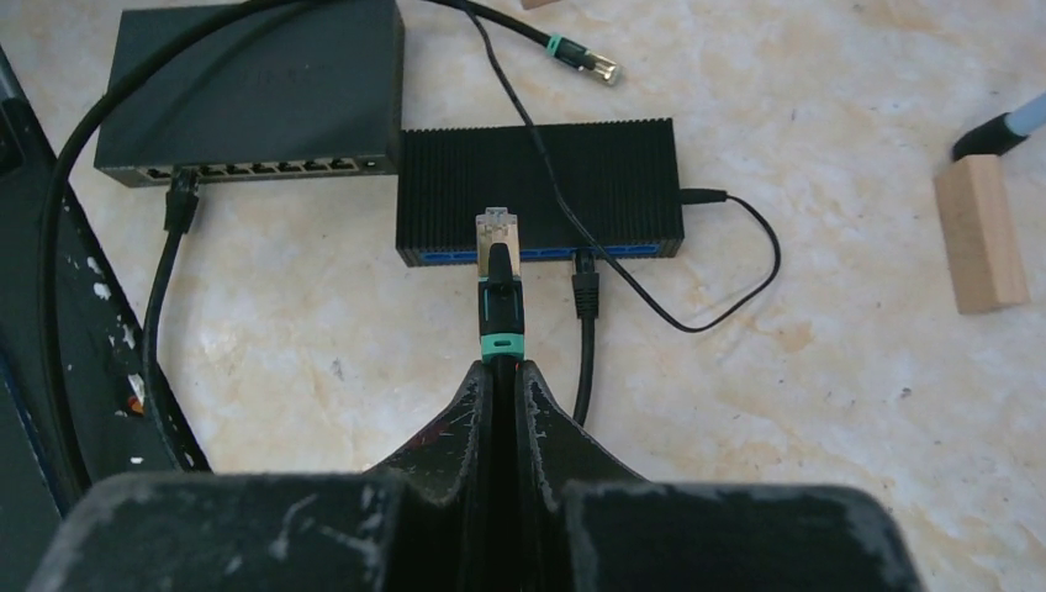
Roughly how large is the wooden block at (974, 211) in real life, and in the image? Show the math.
Actual size: about 7.5 cm
Endpoints: (964, 158), (994, 308)
Apparent size = sqrt((994 - 964)^2 + (308 - 158)^2) = 153 px
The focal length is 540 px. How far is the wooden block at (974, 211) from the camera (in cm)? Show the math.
Distance from the camera = focal length * actual size / apparent size = 540 * 7.5 / 153 = 26.5 cm
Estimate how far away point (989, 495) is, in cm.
24.4
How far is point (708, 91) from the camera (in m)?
0.301
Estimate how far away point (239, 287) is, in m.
0.286
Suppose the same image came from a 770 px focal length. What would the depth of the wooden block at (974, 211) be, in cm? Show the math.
Distance from the camera = focal length * actual size / apparent size = 770 * 7.5 / 153 = 37.7 cm
